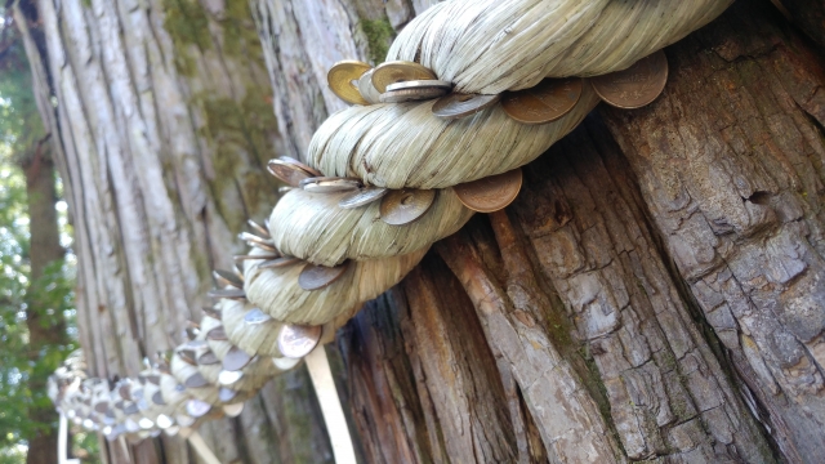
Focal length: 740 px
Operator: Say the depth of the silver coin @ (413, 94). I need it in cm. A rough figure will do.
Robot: 22
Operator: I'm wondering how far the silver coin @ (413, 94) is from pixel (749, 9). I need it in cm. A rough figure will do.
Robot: 12
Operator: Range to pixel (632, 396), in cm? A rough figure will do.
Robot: 25
